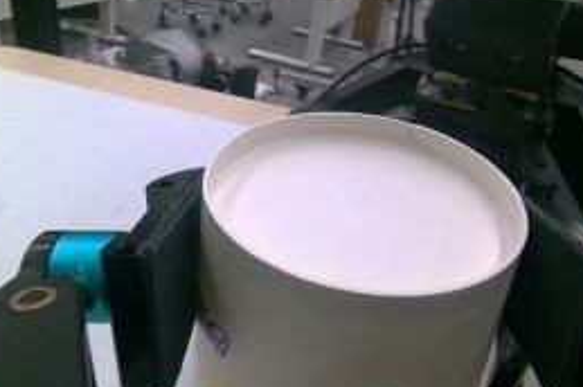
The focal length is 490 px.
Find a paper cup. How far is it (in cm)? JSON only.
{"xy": [368, 226], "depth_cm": 8.5}
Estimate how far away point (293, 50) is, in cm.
296.1
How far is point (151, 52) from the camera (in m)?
1.91
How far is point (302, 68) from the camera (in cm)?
259.9
